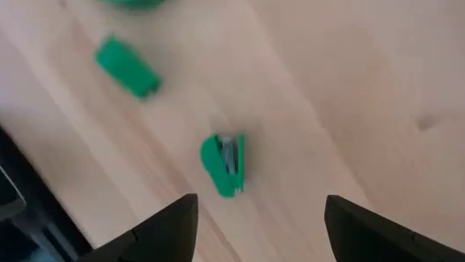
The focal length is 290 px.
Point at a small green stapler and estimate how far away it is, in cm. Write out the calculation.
Location: (223, 164)
Edge pixels: (221, 137), (221, 195)
Apparent size = 195 - 137 = 58 px
Physical size ≈ 3.6 cm
Distance from the camera = focal length * physical size / apparent size = 290 * 3.6 / 58 = 18.0 cm
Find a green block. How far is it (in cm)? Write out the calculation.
Location: (128, 66)
Edge pixels: (117, 80), (139, 55)
Apparent size = sqrt((139 - 117)^2 + (80 - 55)^2) = 33 px
Physical size ≈ 2.0 cm
Distance from the camera = focal length * physical size / apparent size = 290 * 2.0 / 33 = 17.6 cm
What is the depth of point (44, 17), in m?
0.18
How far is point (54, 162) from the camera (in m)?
0.20
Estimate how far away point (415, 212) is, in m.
0.18
